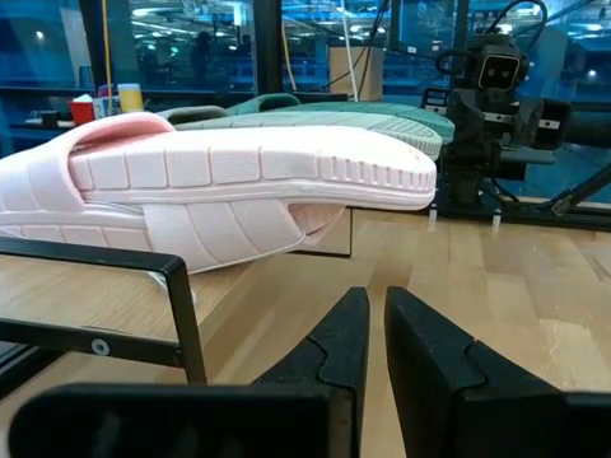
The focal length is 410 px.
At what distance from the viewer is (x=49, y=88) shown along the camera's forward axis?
11.467 ft

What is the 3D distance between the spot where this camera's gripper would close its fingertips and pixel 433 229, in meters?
0.598

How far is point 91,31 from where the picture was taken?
10.643 feet

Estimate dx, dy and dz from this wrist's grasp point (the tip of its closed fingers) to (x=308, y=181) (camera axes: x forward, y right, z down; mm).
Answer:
(39, -18, -37)

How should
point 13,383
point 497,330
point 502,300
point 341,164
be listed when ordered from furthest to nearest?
point 502,300 → point 497,330 → point 13,383 → point 341,164

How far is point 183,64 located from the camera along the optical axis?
3.103 meters

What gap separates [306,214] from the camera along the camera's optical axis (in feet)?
0.529

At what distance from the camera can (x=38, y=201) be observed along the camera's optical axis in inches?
7.65

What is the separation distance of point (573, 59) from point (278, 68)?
2.421 metres

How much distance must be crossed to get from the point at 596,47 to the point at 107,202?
3287 millimetres

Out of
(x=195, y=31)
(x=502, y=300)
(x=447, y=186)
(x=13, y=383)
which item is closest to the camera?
(x=13, y=383)

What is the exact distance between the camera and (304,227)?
163 millimetres

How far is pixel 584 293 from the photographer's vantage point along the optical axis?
472 millimetres

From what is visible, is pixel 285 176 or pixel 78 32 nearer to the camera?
pixel 285 176

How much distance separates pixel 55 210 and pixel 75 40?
383.5 centimetres

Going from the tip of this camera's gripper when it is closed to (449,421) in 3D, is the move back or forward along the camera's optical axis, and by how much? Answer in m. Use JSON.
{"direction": "back", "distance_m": 0.051}

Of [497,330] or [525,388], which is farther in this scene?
[497,330]

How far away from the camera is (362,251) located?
23.64 inches

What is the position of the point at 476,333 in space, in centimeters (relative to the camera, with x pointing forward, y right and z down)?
(40.4, 17.5, 10.7)

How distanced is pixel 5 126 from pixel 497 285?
14.029ft

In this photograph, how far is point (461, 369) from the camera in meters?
0.060

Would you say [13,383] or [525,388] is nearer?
[525,388]

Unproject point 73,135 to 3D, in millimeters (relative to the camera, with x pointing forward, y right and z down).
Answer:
(202, -108, -44)

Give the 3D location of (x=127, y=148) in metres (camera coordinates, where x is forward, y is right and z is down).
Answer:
(0.183, -0.075, -0.035)

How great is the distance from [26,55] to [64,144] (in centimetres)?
407.3

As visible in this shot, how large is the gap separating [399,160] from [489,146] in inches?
22.79

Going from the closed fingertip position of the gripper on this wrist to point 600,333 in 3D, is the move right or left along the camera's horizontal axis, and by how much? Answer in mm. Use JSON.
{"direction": "right", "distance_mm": 284}
